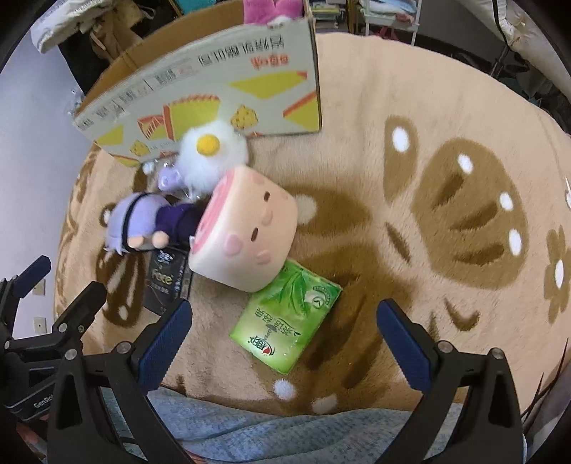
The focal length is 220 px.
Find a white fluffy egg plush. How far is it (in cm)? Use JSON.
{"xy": [211, 149], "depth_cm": 13.4}
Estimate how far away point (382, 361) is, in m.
0.15
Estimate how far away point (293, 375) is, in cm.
16.0
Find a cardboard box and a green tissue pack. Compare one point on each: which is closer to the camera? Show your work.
Cardboard box: pixel (207, 66), depth ~ 10.9 cm
Green tissue pack: pixel (282, 316), depth ~ 14.1 cm
Compare the depths: 10.9 < 14.1
Answer: cardboard box
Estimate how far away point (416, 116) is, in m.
0.18
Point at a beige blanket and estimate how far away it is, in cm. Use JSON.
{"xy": [429, 186], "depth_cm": 16.4}
